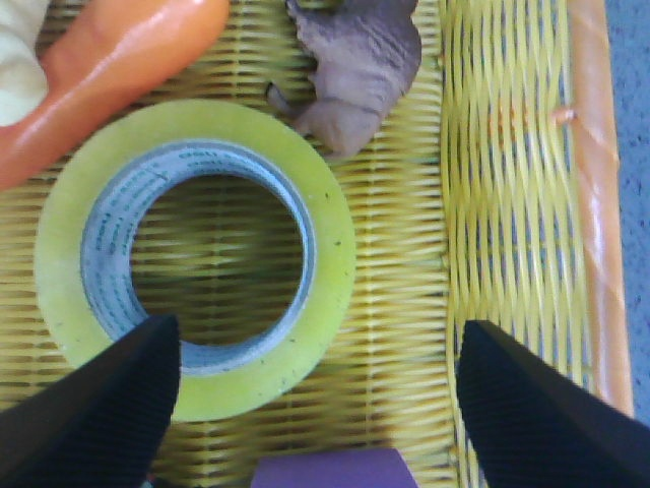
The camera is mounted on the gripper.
**How far off is the spot at pixel column 109, row 251 from whoever took this picture? Report lengths in centimetres. Reply in plain English.**
Roughly 19.3 centimetres from the viewpoint.

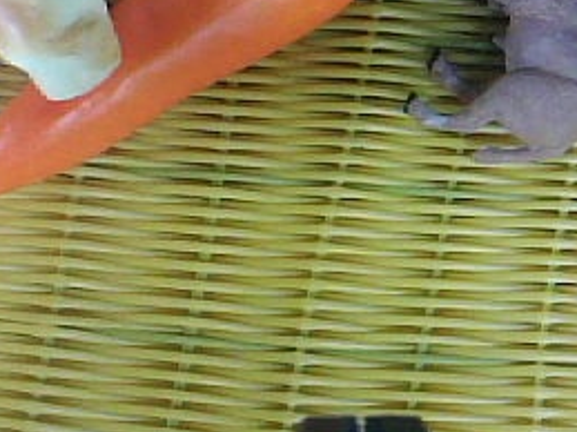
**How far off is the spot at pixel column 538, row 54 from whoever took this picture? Report lengths in centimetres. Reply in plain English.**
Roughly 30.5 centimetres from the viewpoint.

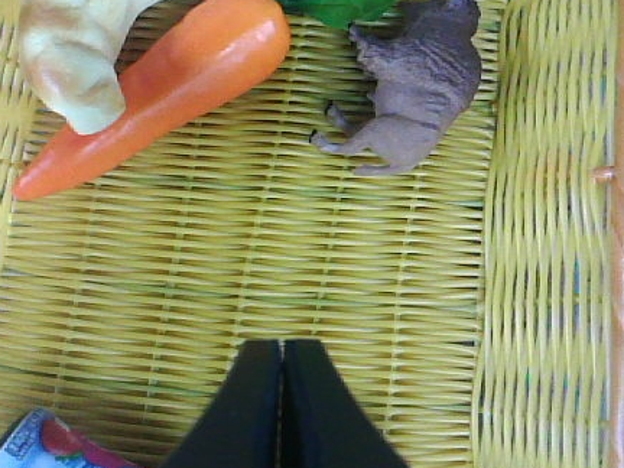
**How far off is the spot at pixel column 384, row 156 from whoever took this picture? Report lengths in centimetres. Reply in plain English.**
Roughly 31.4 centimetres from the viewpoint.

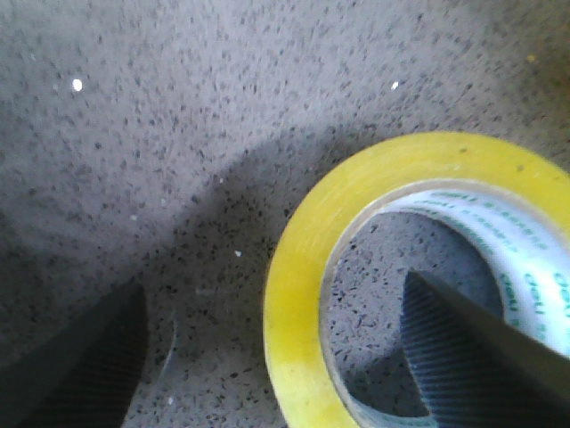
**How far off is the spot at pixel column 541, row 300 from whoever took this picture? Report lengths in centimetres. Reply in plain English.**
Roughly 15.1 centimetres from the viewpoint.

